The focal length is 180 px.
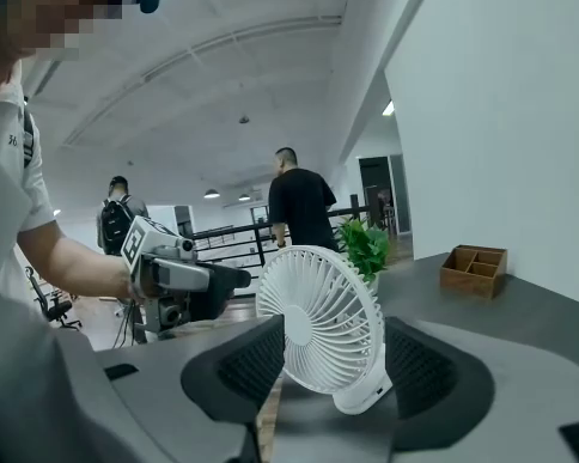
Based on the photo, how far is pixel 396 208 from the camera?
14.178 ft

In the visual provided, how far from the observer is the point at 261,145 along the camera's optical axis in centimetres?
489.5

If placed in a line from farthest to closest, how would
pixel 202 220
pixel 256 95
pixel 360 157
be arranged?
1. pixel 202 220
2. pixel 360 157
3. pixel 256 95

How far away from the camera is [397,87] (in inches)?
35.64

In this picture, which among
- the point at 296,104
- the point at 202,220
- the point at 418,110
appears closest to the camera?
the point at 418,110

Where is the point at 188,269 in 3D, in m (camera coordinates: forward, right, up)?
(0.192, -0.112, -0.041)

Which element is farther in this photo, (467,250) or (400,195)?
(400,195)

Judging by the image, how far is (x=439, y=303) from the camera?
0.41 metres

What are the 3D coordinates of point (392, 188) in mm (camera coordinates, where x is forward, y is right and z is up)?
(4221, 2736, 1178)

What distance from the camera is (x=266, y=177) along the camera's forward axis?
213.17 inches

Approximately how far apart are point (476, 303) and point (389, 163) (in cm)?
476.3

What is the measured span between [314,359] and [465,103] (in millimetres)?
985

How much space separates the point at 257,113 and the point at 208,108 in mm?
1061

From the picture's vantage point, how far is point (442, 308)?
1.257 ft

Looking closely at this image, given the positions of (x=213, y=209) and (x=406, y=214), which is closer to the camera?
(x=406, y=214)

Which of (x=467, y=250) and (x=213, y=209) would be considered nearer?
(x=467, y=250)

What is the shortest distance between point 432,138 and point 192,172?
20.478 ft

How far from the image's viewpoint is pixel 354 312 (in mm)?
123

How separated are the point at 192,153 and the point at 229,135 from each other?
122.4cm

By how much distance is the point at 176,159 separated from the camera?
4.68 m

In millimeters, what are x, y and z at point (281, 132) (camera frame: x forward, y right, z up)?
(4480, -282, 2624)

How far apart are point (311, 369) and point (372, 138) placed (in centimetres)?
493.8

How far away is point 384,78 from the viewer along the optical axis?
3.634 ft
